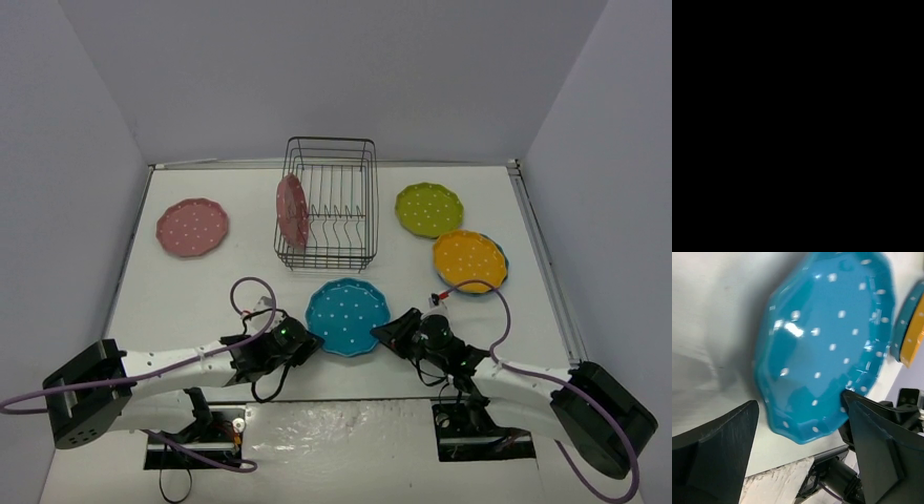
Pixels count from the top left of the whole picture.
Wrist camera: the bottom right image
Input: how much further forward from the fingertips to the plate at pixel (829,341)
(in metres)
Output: 0.089 m along the approach axis.
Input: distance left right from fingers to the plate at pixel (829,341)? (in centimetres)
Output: Roughly 2.4 cm right for the plate at pixel (829,341).
